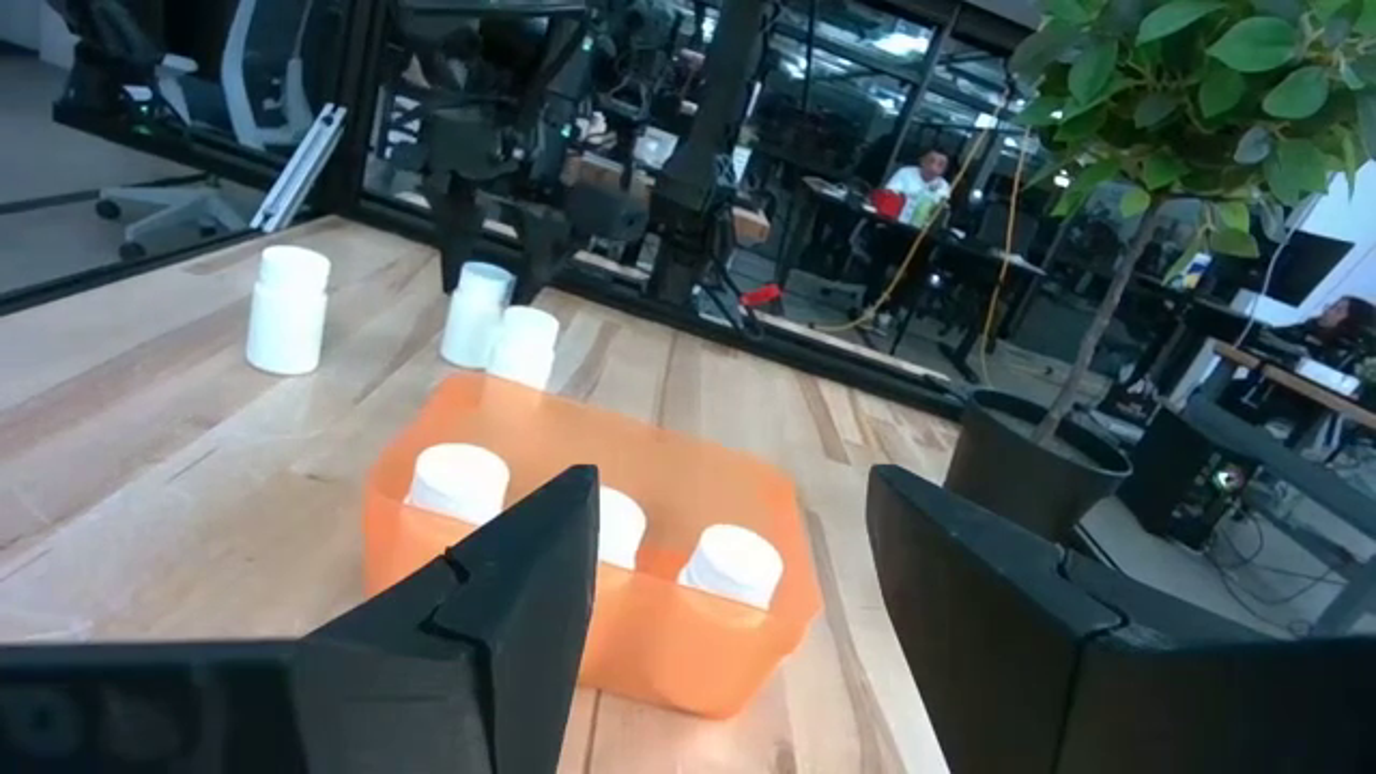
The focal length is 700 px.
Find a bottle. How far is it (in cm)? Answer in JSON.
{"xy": [293, 267], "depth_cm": 40.2}
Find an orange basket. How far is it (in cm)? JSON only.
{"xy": [684, 648], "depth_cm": 27.8}
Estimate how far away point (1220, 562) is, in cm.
319.1
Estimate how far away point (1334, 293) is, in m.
3.31
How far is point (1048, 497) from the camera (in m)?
0.48
